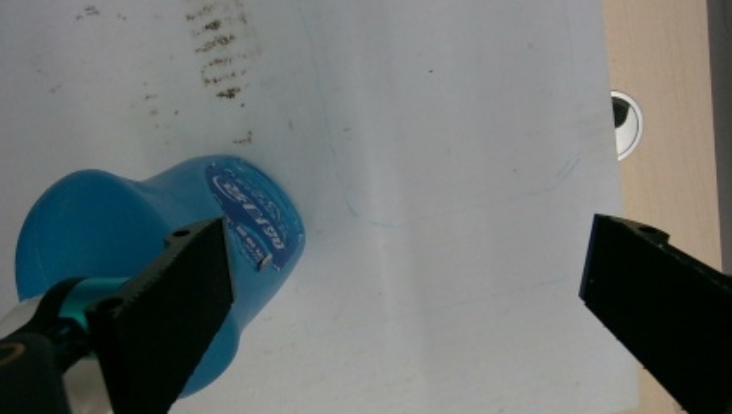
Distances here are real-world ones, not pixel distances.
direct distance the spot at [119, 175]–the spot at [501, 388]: 0.332 m
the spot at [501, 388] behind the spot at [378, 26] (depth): 0.045 m
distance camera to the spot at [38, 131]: 0.260 m
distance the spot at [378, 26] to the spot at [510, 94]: 0.103 m
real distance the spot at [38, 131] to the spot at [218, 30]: 0.146 m
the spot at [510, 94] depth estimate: 0.264 m
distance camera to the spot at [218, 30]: 0.252 m
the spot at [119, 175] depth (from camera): 0.266 m
